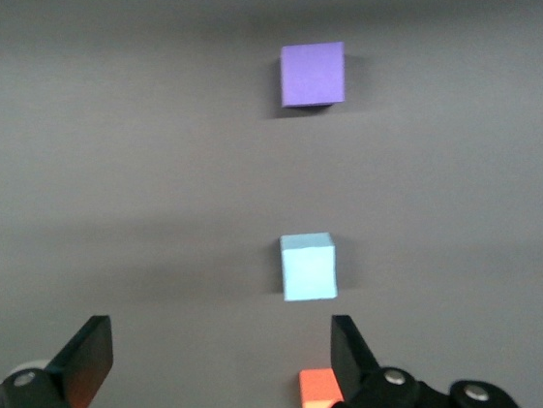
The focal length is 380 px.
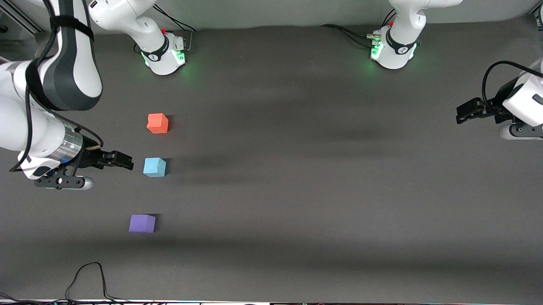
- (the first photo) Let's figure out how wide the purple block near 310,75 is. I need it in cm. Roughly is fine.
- approx. 7 cm
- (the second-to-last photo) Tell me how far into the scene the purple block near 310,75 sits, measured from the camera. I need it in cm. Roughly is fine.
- approx. 39 cm
